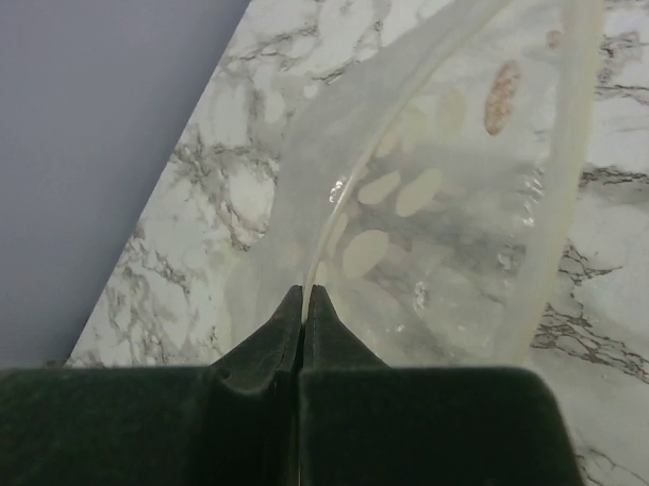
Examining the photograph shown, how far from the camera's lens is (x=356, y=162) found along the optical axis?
35.5 centimetres

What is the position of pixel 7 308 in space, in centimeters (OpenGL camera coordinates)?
(-43.3, -9.0, -56.7)

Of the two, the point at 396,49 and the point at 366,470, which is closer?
the point at 366,470

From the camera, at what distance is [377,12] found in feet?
1.28

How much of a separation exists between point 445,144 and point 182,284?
31.7 centimetres

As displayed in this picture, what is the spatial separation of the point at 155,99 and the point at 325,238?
1.248ft

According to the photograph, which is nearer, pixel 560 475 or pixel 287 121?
pixel 560 475

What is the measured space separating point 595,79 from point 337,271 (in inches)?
8.47

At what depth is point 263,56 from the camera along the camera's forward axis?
0.49 meters

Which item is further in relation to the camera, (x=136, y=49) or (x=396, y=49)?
(x=136, y=49)

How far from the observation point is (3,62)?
464 mm

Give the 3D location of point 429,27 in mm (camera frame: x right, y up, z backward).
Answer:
(88, 181, -347)

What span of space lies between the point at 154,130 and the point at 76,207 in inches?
5.98

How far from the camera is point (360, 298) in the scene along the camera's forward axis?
0.32 m

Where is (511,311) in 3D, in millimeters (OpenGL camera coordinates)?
(111, -40, -247)

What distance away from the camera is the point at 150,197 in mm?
570

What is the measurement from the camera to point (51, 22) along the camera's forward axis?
1.563 ft

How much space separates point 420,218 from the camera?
0.988 ft

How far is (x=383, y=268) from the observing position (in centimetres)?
30.9

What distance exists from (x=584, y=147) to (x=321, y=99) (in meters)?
0.24

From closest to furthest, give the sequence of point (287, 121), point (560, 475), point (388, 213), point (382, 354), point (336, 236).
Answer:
point (560, 475) < point (382, 354) < point (388, 213) < point (336, 236) < point (287, 121)

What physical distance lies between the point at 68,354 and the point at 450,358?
620mm

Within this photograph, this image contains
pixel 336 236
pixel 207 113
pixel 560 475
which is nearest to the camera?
pixel 560 475
